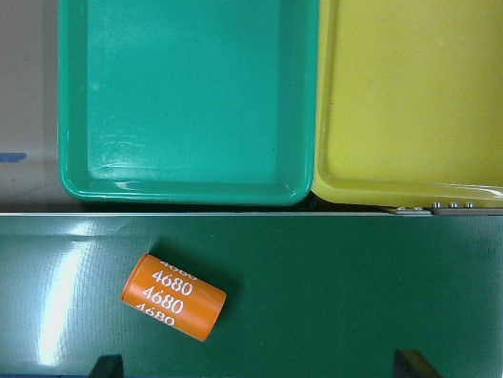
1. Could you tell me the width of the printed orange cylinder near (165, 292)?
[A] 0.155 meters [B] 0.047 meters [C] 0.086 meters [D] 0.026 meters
B
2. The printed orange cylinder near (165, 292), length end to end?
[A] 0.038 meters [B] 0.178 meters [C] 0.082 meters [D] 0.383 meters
C
